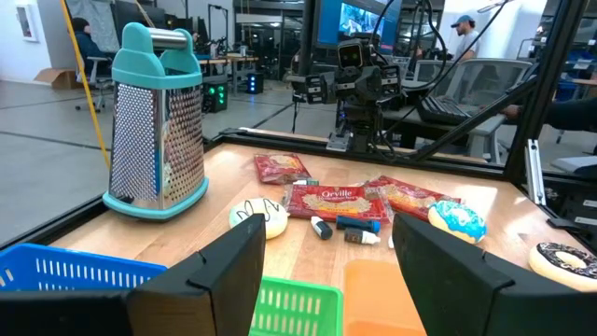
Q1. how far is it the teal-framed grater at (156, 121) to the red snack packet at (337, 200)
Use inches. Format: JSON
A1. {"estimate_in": 11.9}

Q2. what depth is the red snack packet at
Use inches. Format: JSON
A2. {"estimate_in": 20.3}

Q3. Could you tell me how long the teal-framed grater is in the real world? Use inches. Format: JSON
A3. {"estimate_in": 10.0}

